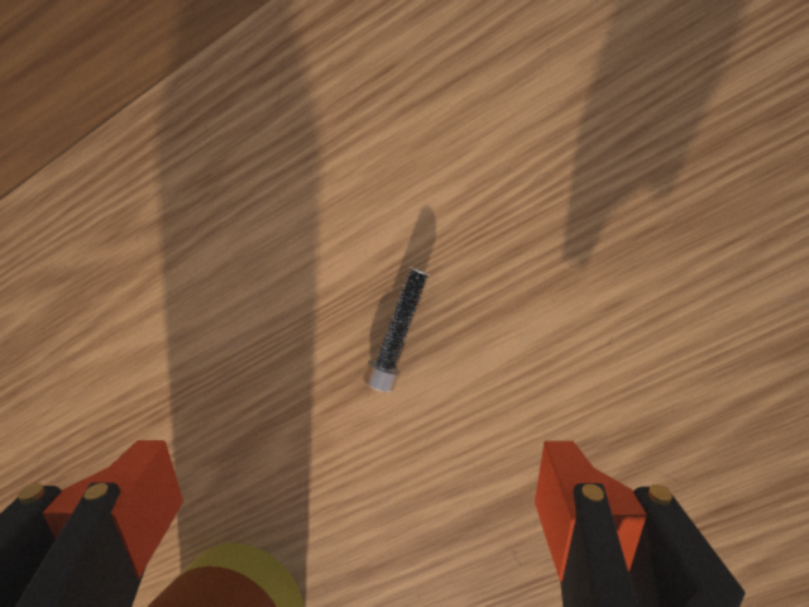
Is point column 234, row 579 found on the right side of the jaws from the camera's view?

no

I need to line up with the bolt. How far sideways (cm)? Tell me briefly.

0.6 centimetres to the right or so.

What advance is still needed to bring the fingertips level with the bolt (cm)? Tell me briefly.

Around 4.0 centimetres forward.

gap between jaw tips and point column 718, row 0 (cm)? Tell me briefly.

Approximately 18.1 centimetres.

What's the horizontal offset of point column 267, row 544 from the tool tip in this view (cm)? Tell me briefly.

Looks like 4.3 centimetres to the left.

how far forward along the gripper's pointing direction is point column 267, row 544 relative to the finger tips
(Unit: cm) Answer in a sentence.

That'd be 3.0 centimetres.

